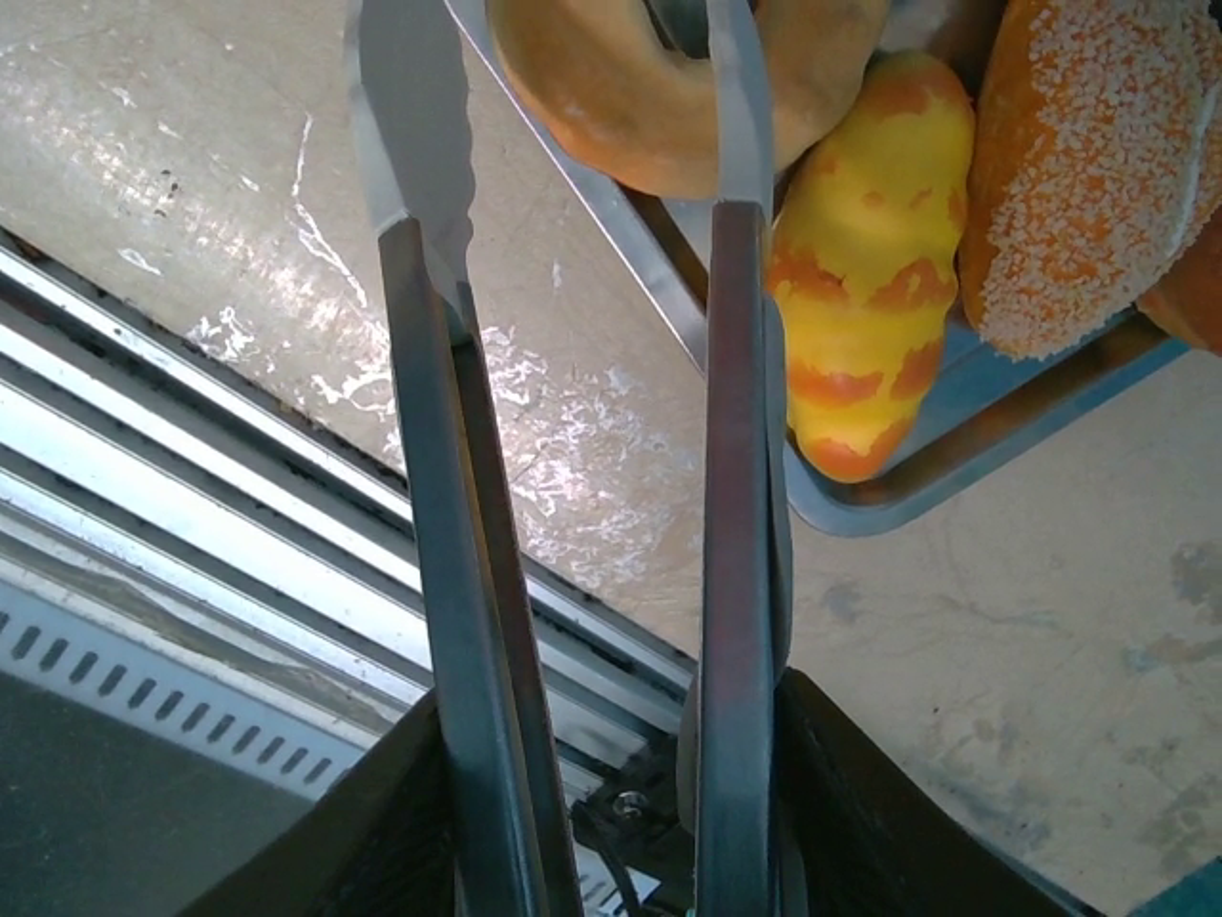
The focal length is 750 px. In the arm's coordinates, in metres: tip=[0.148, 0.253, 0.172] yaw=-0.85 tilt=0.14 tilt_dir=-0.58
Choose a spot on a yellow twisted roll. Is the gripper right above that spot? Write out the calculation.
Yellow twisted roll: at (869, 287)
Where the gripper would land: (555, 335)
Gap right in the picture ≈ 0.086 m
Gap up in the picture ≈ 0.021 m
Picture right, in the arm's axes = (cos(yaw), sin(yaw)) = (cos(-0.85), sin(-0.85)) = (0.660, -0.751)
Picture up, in the arm's axes = (-sin(yaw), cos(yaw)) = (0.751, 0.660)
Move = gap right × picture right + gap up × picture up = 0.086 × (0.660, -0.751) + 0.021 × (0.751, 0.660) = (0.073, -0.051) m
Target = tip + move = (0.148, 0.253) + (0.073, -0.051) = (0.221, 0.202) m
Length of the move = √(0.073² + (-0.051)²) = 0.089 m
Lined up (within 0.02 m)? 0.089 ≥ 0.02, so no
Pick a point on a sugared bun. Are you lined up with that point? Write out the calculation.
Sugared bun: at (1089, 172)
Where the gripper would land: (555, 335)
Gap right in the picture ≈ 0.137 m
Gap up in the picture ≈ 0.051 m
Picture right, in the arm's axes = (cos(yaw), sin(yaw)) = (cos(-0.85), sin(-0.85)) = (0.660, -0.751)
Picture up, in the arm's axes = (-sin(yaw), cos(yaw)) = (0.751, 0.660)
Move = gap right × picture right + gap up × picture up = 0.137 × (0.660, -0.751) + 0.051 × (0.751, 0.660) = (0.129, -0.069) m
Target = tip + move = (0.148, 0.253) + (0.129, -0.069) = (0.277, 0.184) m
Length of the move = √(0.129² + (-0.069)²) = 0.146 m
Lined up (within 0.02 m)? 0.146 ≥ 0.02, so no
